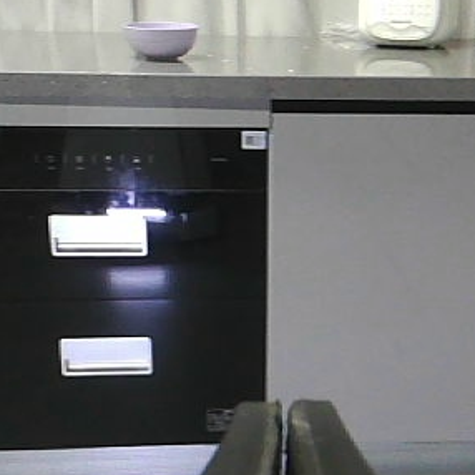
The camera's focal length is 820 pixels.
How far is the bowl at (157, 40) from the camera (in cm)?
140.0
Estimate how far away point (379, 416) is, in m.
1.535
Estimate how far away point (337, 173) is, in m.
1.344
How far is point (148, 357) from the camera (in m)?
1.459
